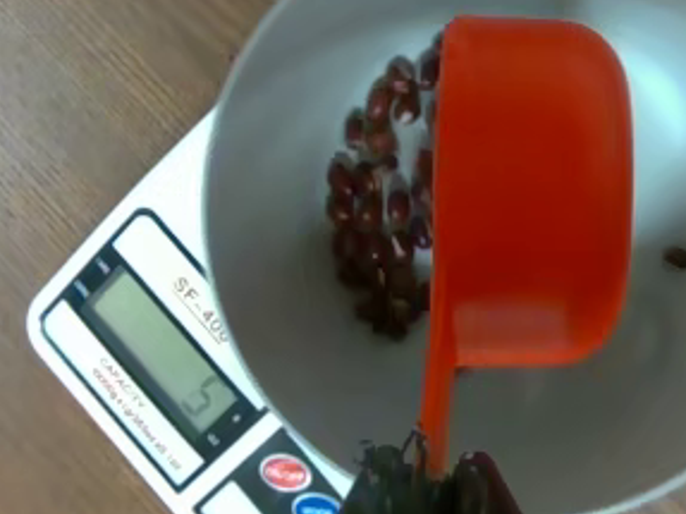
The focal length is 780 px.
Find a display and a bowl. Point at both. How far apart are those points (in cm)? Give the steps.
Display: at (123, 304), depth ~ 22.8 cm
Bowl: at (601, 431), depth ~ 17.1 cm
Difference across the image ~ 13.1 cm
Depth difference = 22.8 - 17.1 = 5.7 cm
Straight-line distance = sqrt(difference across the image**2 + depth difference**2) = sqrt(13.1**2 + 5.7**2) = 14.3 cm
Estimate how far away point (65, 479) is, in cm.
25.1
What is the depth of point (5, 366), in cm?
25.3
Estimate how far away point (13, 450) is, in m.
0.25
